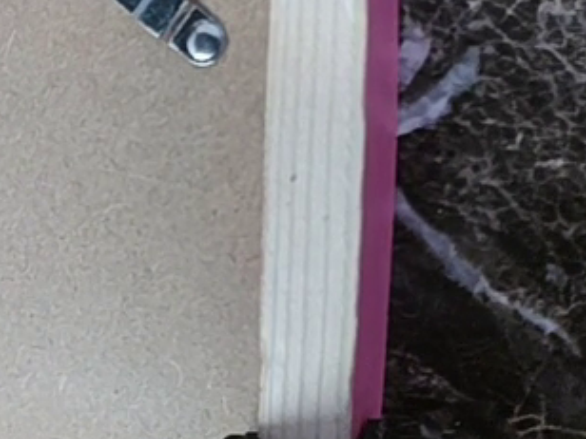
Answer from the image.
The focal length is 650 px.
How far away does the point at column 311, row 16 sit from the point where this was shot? About 0.089 meters.
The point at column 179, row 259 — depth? About 0.111 meters.
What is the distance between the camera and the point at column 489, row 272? About 0.099 meters.
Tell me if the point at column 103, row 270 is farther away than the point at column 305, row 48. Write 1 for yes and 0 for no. 1
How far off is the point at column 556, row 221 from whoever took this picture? About 0.095 meters.
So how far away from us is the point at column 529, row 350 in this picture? About 0.098 meters.
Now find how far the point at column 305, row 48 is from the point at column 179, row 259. About 0.043 meters.
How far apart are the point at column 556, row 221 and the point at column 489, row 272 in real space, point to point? About 0.013 meters.
